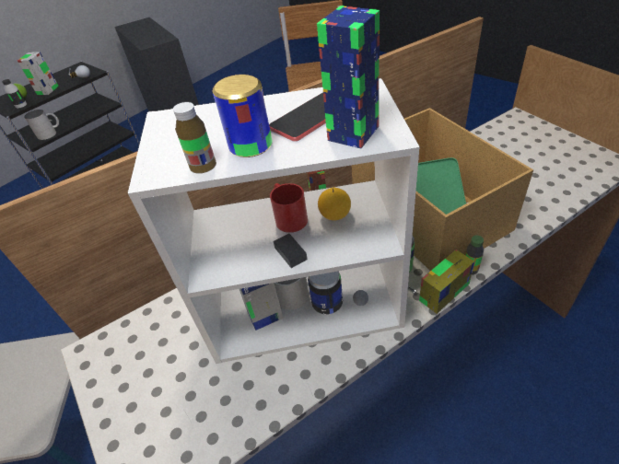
Comparing how far the can at (243, 115) and the phone at (301, 120) are from the camera, the farther is the phone.
The distance from the camera to the mug at (292, 213) is 92.7 cm.
The spot at pixel (332, 406) is at a depth of 186.1 cm.
Of the spot at pixel (279, 355) and the spot at pixel (268, 149), the one nearer the lens is the spot at pixel (268, 149).
The depth of the spot at pixel (462, 250) exceeds that of the spot at pixel (367, 122) by 45.4 cm.
The z-distance from the camera to the box at (446, 281) is 104.6 cm.
